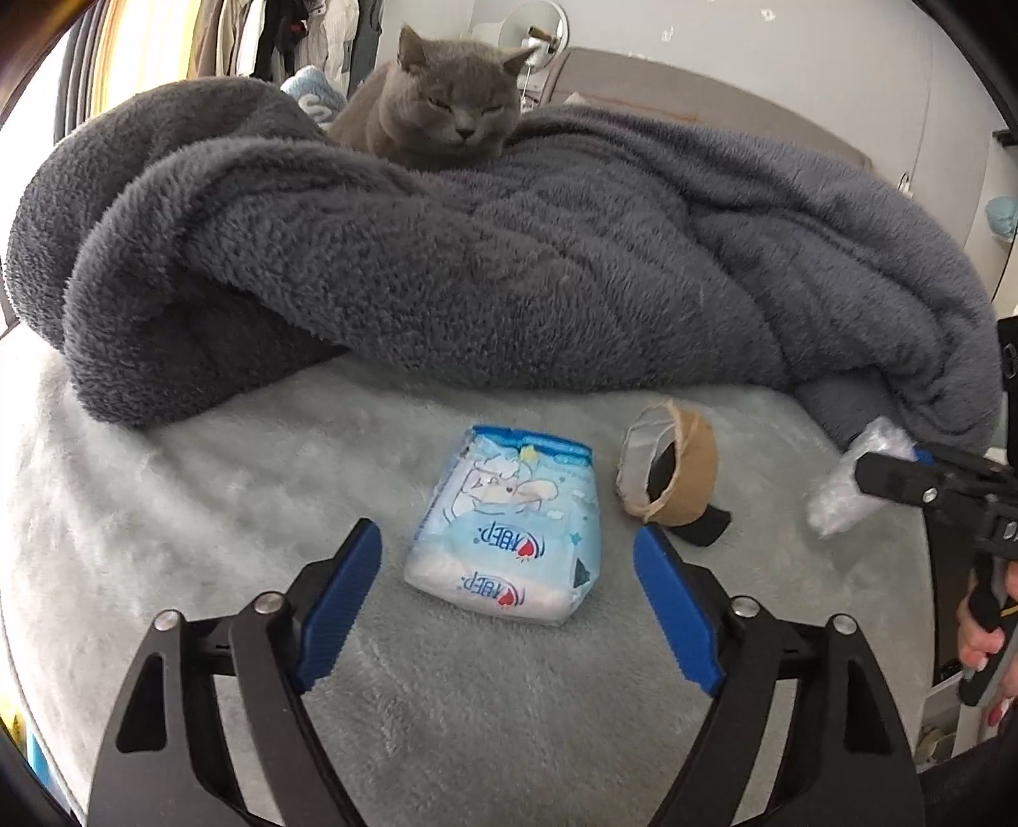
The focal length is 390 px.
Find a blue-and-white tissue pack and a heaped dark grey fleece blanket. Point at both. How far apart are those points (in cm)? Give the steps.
Blue-and-white tissue pack: at (506, 538), depth ≈ 11.8 cm
Heaped dark grey fleece blanket: at (509, 255), depth ≈ 17.3 cm
Gap in the image plane ≈ 11.4 cm
Depth gap = 17.3 - 11.8 = 5.5 cm
Distance = √(gap in the image plane² + depth gap²) = √(11.4² + 5.5²) = 12.7 cm
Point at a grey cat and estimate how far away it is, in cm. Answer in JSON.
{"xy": [439, 102], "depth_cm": 19.8}
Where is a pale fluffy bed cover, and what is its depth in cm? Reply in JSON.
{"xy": [191, 509], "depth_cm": 10.9}
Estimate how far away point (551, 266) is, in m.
0.18
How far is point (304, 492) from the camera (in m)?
0.13
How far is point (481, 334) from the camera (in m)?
0.16
